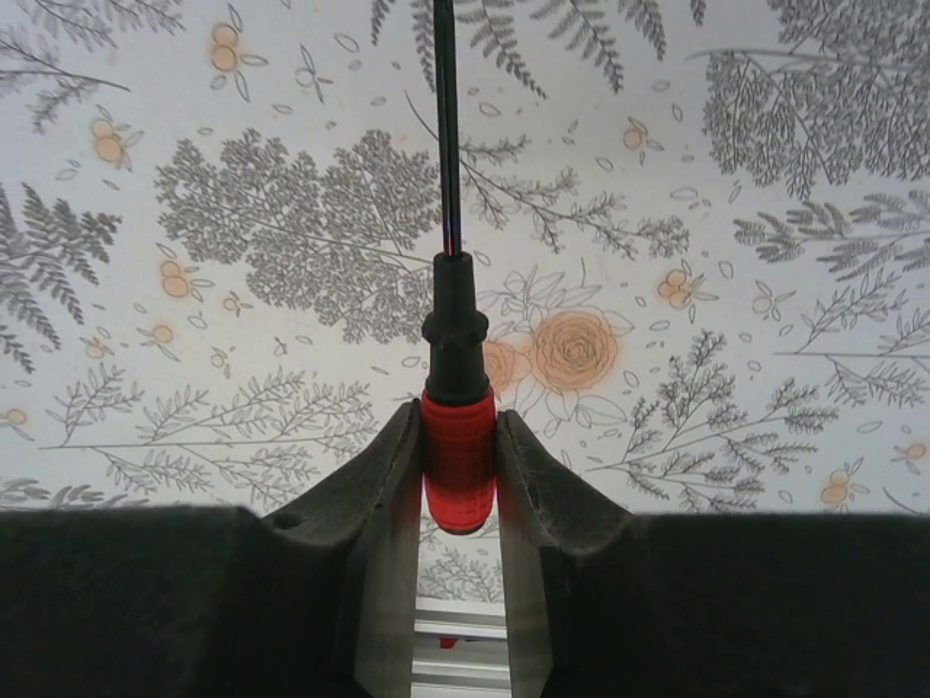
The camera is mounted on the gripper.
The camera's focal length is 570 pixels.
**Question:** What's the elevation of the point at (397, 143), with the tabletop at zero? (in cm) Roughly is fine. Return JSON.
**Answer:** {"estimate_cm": 0}

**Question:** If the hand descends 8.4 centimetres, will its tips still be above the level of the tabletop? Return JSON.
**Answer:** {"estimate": true}

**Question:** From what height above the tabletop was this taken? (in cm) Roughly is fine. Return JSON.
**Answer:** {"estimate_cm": 24}

